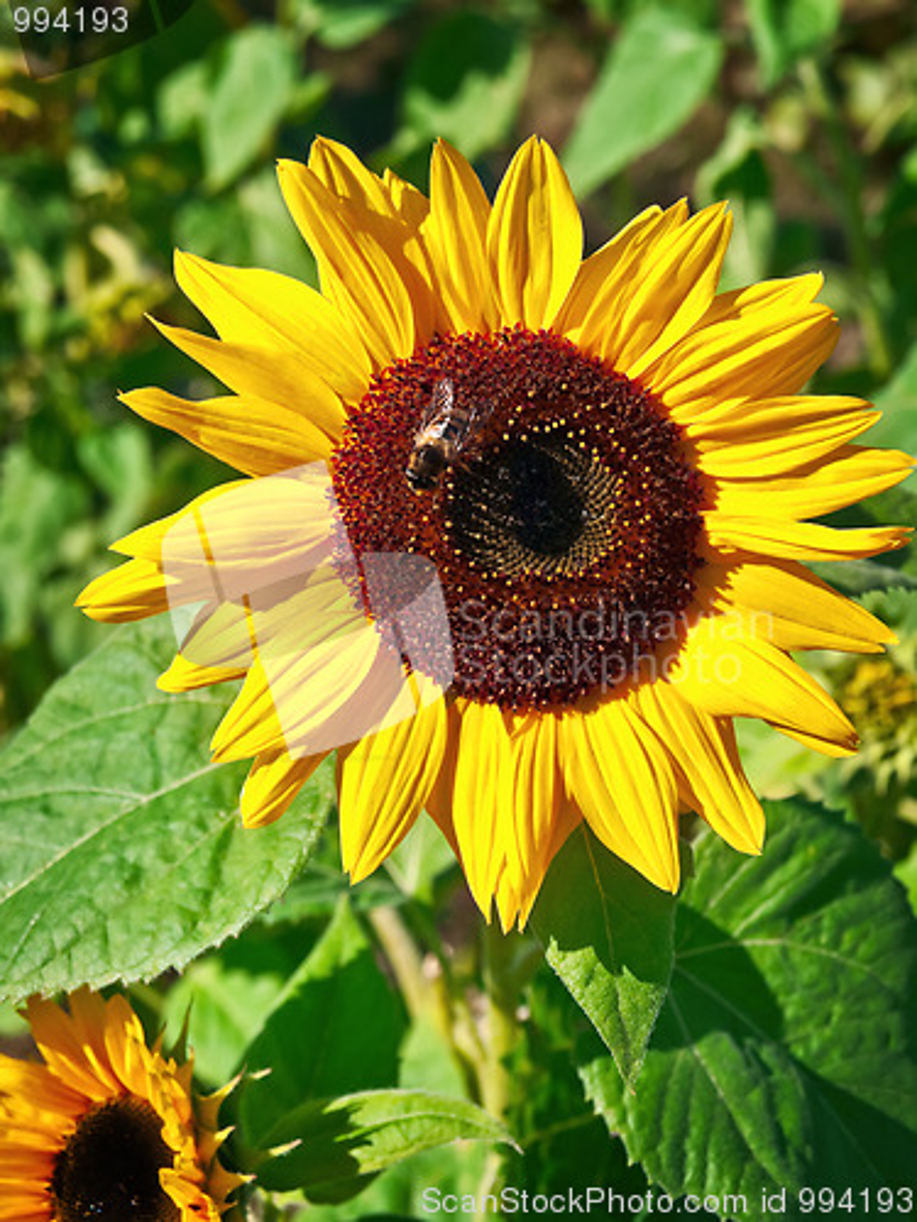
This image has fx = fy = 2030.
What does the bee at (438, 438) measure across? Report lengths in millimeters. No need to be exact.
6 mm
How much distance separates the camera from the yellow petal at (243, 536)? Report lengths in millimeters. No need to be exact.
267 mm
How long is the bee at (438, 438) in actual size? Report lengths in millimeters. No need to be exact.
15 mm
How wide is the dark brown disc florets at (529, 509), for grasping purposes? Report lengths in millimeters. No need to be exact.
48 mm
